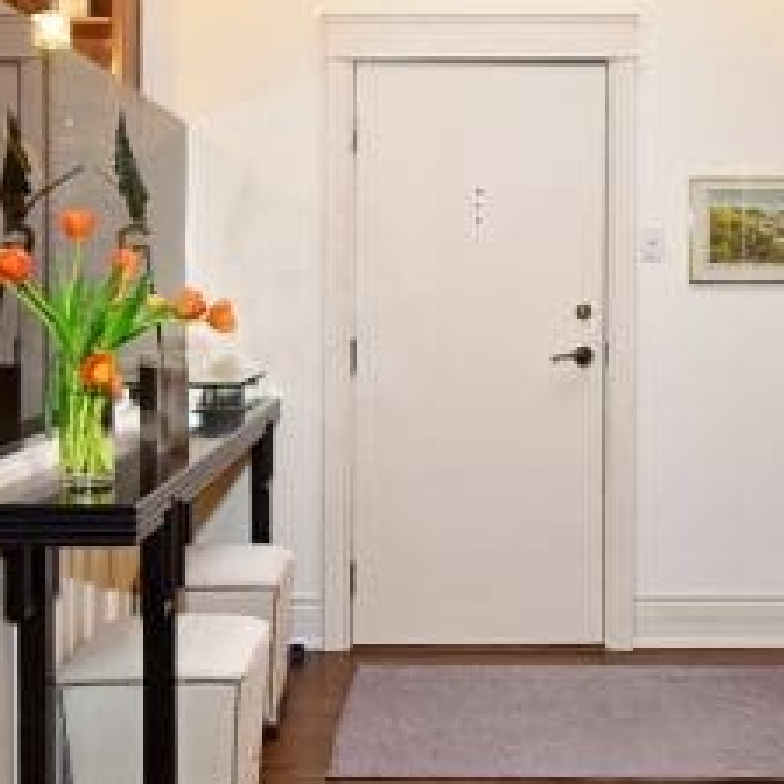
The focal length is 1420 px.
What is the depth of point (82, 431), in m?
2.627
